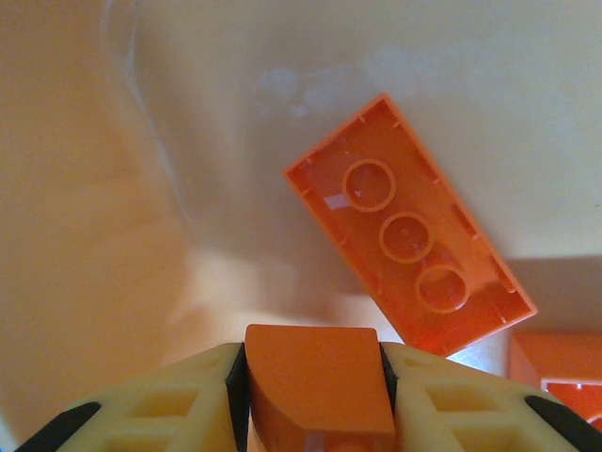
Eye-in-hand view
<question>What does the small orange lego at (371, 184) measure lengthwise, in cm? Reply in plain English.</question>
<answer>Somewhere around 6.3 centimetres.</answer>
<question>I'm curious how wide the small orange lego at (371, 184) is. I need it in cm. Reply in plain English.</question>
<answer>Approximately 3.1 centimetres.</answer>
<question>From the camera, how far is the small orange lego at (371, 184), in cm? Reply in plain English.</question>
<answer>That's 8.9 centimetres.</answer>
